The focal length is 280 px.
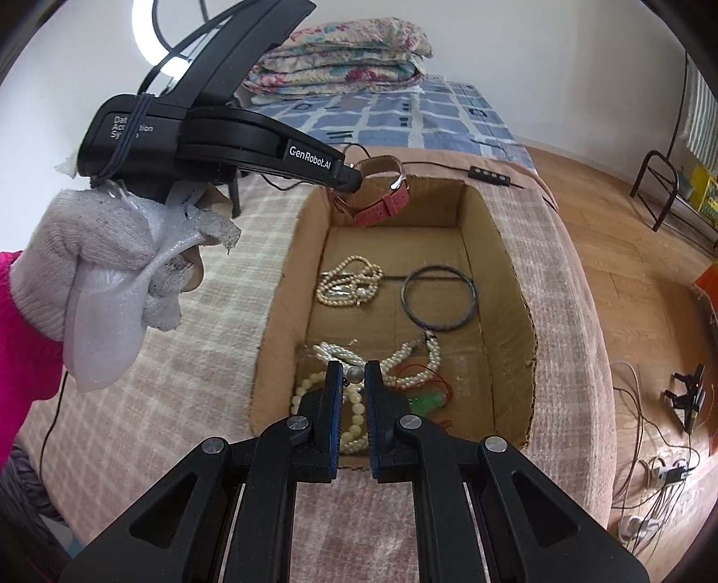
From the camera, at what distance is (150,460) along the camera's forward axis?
0.173 metres

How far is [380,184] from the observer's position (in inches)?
7.25

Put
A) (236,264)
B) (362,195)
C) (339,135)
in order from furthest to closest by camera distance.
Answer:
(339,135) → (236,264) → (362,195)

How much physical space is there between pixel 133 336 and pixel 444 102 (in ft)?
3.367

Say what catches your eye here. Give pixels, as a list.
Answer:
- small round pearl-like bead (354, 373)

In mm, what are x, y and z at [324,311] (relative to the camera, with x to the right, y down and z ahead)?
(-26, 12, 250)

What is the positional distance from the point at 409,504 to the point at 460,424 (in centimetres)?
7.0

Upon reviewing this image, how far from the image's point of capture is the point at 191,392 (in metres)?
0.216

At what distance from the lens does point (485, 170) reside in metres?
0.372

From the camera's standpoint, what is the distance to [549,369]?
0.192 metres

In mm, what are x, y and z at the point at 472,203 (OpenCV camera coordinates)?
(123, -97, 255)

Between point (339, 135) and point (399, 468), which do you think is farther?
point (339, 135)

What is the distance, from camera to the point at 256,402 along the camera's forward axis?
0.494 ft

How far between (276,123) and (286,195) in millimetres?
320

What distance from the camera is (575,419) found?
15.9cm

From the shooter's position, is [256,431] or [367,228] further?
[367,228]

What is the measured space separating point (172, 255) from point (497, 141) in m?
0.676

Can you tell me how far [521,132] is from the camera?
44.73 inches
